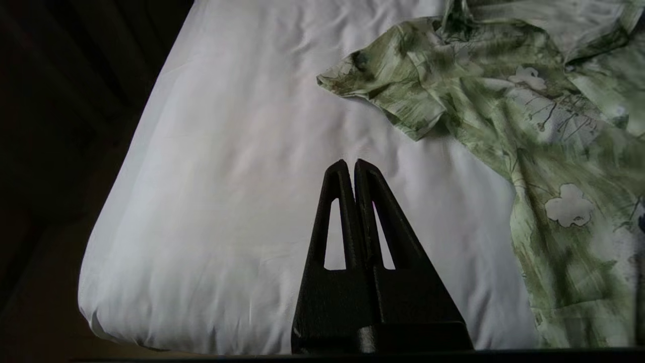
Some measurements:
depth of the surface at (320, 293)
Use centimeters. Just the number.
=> 7.8
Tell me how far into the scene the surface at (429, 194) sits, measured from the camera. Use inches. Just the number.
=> 13.8
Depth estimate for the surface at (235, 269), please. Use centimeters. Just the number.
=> 32.4
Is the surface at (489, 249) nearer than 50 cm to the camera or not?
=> Yes
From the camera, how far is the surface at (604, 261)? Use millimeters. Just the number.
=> 295
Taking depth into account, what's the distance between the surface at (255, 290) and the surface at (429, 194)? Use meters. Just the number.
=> 0.206
